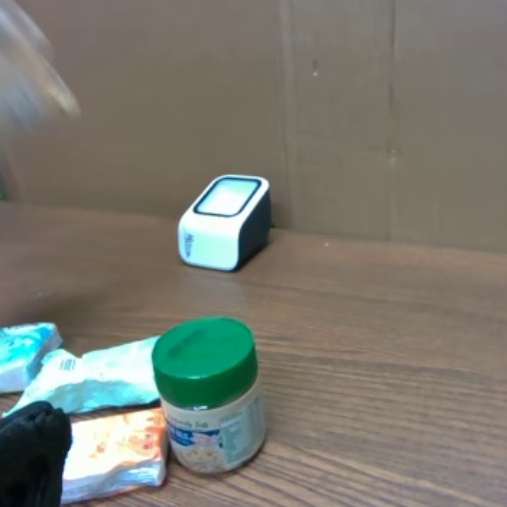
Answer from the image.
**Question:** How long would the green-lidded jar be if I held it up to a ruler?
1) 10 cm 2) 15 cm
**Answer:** 1)

